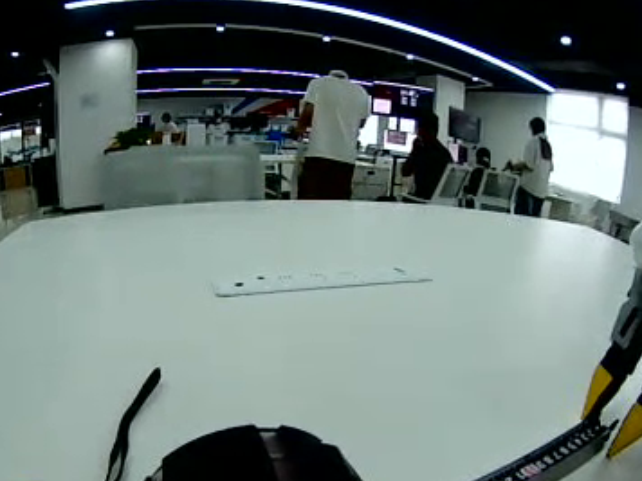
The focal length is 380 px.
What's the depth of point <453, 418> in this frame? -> 236 mm.
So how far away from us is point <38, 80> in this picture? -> 4249 mm.
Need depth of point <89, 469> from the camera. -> 156 mm.
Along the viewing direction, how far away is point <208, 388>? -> 247 mm.
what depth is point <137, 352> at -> 281 mm.
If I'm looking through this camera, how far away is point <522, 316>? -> 425 mm.
